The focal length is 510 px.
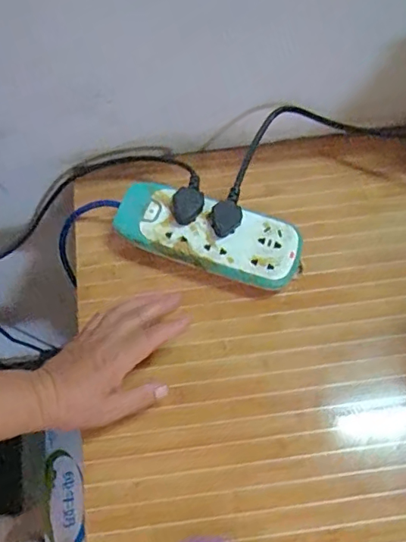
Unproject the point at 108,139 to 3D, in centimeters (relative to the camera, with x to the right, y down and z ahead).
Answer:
(-10.4, -14.6, 56.8)

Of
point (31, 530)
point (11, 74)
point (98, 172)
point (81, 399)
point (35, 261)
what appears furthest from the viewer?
point (31, 530)

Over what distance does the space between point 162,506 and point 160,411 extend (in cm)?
8.1

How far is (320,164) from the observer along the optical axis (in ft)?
1.957

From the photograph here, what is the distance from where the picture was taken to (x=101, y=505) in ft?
1.456

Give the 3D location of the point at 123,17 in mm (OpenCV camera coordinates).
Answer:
(-69, -221, 450)

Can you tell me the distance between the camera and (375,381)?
48.6 centimetres

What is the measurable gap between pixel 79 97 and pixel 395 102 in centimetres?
34.1

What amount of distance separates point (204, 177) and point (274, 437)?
30.2 cm

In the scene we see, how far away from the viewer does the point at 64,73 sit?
0.476 m

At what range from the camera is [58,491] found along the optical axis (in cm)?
100.7

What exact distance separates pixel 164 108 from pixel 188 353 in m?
0.266

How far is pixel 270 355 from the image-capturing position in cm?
50.3

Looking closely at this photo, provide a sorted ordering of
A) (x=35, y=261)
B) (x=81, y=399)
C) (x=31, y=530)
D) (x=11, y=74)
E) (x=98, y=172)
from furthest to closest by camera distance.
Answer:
(x=31, y=530) > (x=35, y=261) > (x=98, y=172) > (x=11, y=74) > (x=81, y=399)

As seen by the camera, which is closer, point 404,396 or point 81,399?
point 81,399

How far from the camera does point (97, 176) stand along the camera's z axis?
1.932 feet

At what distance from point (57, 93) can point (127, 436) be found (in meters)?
0.332

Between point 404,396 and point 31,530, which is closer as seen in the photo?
point 404,396

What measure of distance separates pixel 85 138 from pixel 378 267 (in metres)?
0.344

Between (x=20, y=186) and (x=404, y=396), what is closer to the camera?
(x=404, y=396)

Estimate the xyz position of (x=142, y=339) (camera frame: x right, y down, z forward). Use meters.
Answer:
(-0.051, 0.058, 0.433)

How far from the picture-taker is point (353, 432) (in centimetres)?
46.6

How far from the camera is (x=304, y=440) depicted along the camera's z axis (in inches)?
18.33
